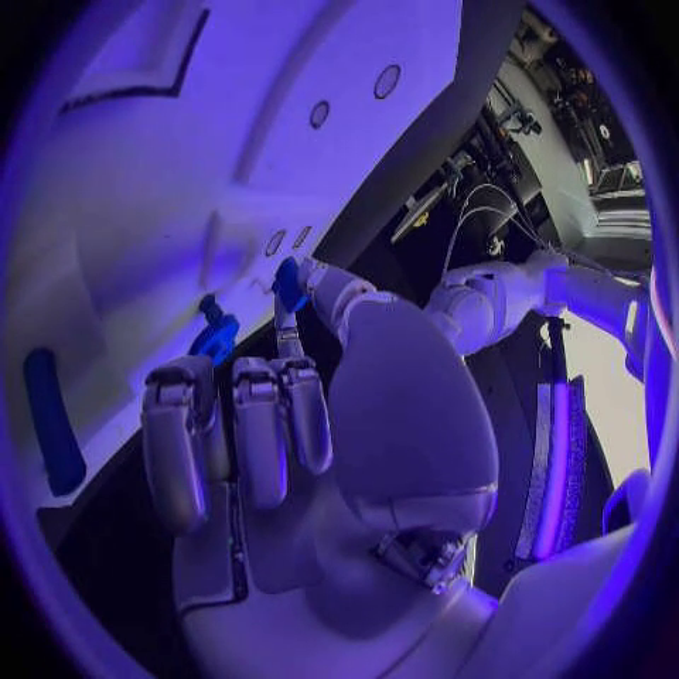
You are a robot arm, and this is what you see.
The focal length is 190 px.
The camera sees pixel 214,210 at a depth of 0.07 meters.
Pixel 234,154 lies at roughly 0.06 meters from the camera.
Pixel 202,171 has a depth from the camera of 0.05 meters.
